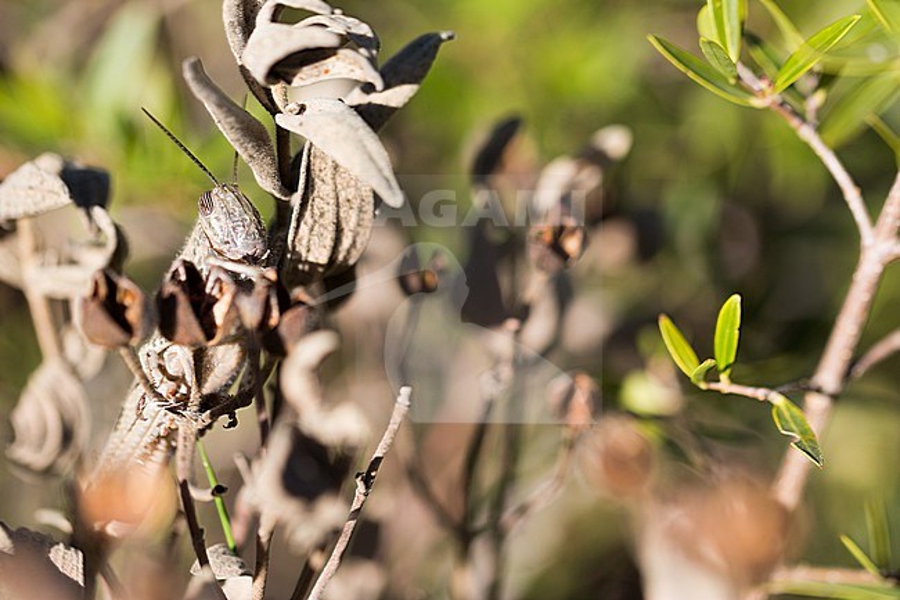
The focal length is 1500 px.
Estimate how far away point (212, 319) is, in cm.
19.0
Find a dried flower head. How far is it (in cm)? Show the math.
Location: (195, 305)
Edges: (182, 259), (208, 344)
Span in the image = √((208 − 182)² + (344 − 259)²) = 89 px
Real span ≈ 1.1 cm
Depth = focal length × real span / span in the image = 1500 × 1.1 / 89 = 18.5 cm
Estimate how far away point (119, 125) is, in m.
0.312
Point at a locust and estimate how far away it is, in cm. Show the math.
Location: (180, 369)
Edges: (150, 466), (236, 186)
Span in the image = √((236 − 150)² + (466 − 186)²) = 293 px
Real span ≈ 3.9 cm
Depth = focal length × real span / span in the image = 1500 × 3.9 / 293 = 20.0 cm
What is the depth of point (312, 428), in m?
0.216
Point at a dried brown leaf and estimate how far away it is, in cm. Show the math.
Location: (237, 128)
Edges: (186, 60), (288, 196)
Span in the image = √((288 − 186)² + (196 − 60)²) = 170 px
Real span ≈ 2.1 cm
Depth = focal length × real span / span in the image = 1500 × 2.1 / 170 = 18.5 cm
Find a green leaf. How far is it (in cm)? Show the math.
Location: (702, 72)
Edges: (647, 36), (758, 106)
Span in the image = √((758 − 647)² + (106 − 36)²) = 131 px
Real span ≈ 1.8 cm
Depth = focal length × real span / span in the image = 1500 × 1.8 / 131 = 20.6 cm
